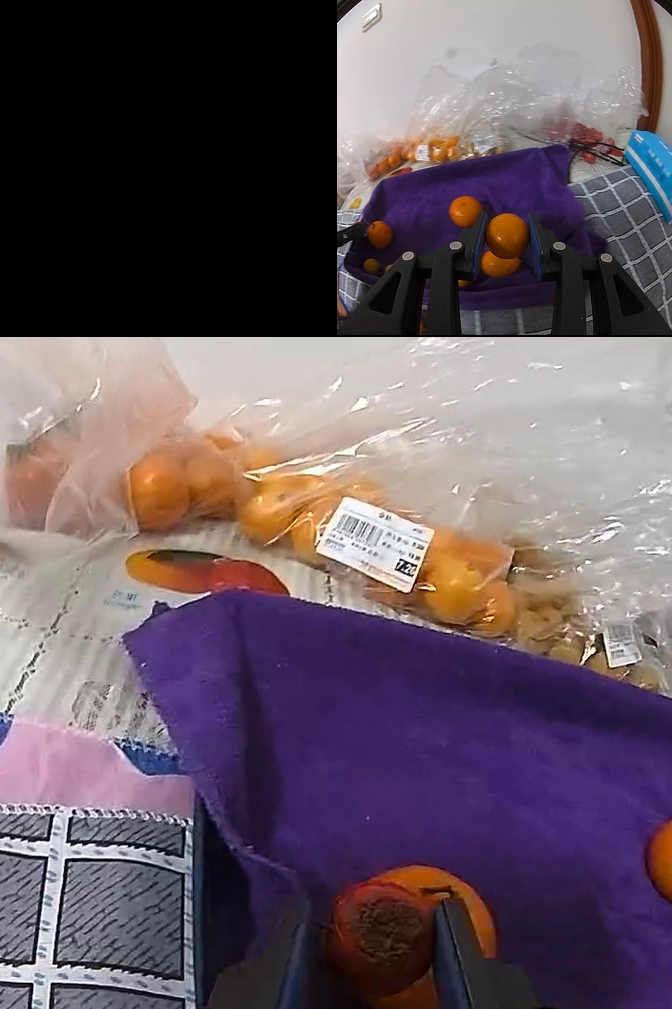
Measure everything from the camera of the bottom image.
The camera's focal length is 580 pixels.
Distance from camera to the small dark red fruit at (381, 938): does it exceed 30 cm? no
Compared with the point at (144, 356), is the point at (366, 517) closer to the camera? no
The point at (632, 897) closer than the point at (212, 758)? no
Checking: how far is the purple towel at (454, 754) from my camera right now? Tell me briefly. Somewhere near 23.1 cm.
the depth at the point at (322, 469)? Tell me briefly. 31.1 cm or so.
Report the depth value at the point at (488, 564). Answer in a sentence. That's 31.6 cm.
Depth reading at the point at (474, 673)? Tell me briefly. 24.3 cm from the camera.
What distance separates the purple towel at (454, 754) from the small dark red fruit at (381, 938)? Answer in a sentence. They're about 12.8 cm apart.
